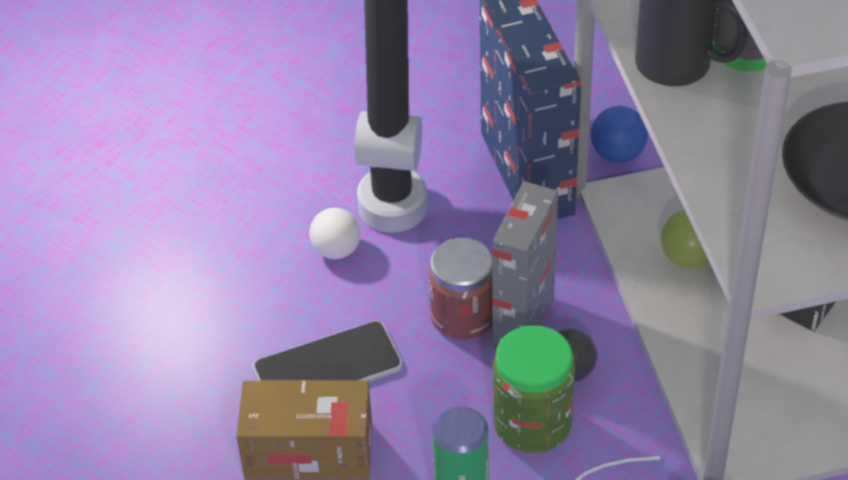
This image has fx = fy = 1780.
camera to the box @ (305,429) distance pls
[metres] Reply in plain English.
About 1.75 m from the camera.
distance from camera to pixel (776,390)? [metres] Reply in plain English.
Estimated at 1.84 m.
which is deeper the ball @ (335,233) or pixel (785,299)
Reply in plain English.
The ball @ (335,233) is deeper.
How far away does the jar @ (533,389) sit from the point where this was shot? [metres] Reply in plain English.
1.73 m or so.
